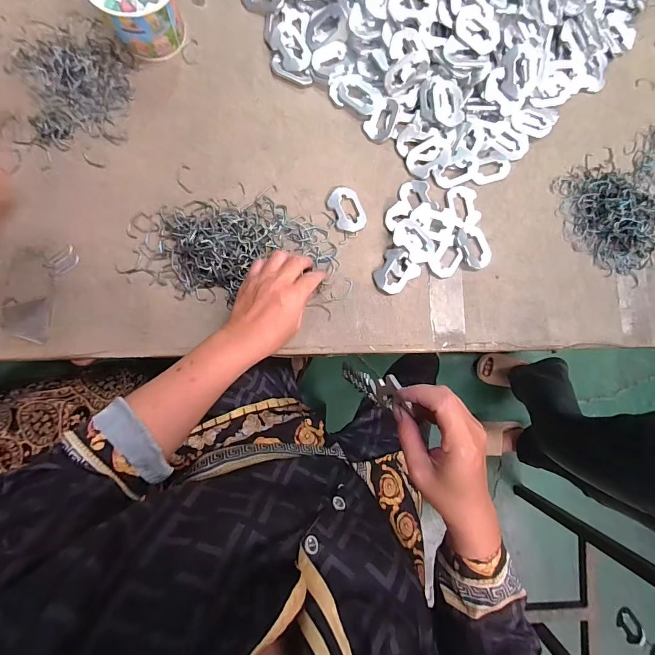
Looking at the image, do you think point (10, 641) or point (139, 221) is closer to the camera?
point (10, 641)

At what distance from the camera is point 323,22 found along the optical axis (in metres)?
0.497

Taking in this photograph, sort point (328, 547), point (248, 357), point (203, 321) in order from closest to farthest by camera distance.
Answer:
point (328, 547), point (248, 357), point (203, 321)

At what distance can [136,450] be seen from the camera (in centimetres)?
36.2

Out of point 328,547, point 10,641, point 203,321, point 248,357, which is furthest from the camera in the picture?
point 203,321

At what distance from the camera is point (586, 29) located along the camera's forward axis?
49.2cm

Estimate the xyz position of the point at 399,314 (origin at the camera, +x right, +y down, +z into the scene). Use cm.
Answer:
(9.5, -1.8, 48.4)

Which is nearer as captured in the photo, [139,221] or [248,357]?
[248,357]

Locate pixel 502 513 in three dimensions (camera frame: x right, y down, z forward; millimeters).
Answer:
(638, 670, 1338)

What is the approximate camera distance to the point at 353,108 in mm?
500

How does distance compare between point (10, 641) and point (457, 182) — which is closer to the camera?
point (10, 641)

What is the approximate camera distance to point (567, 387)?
0.949 meters

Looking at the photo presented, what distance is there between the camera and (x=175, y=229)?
46.9 cm

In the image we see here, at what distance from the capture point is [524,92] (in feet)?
1.524

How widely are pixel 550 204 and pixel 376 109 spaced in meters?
0.277

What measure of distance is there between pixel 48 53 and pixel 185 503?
554mm

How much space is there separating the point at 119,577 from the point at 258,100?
517 mm

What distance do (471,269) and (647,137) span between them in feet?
1.165

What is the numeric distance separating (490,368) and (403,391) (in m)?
1.096

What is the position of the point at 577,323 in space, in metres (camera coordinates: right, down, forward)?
(0.348, -0.006, 0.497)

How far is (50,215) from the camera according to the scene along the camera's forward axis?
18.69 inches

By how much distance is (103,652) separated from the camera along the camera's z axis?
198mm

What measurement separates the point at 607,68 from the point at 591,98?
64 mm
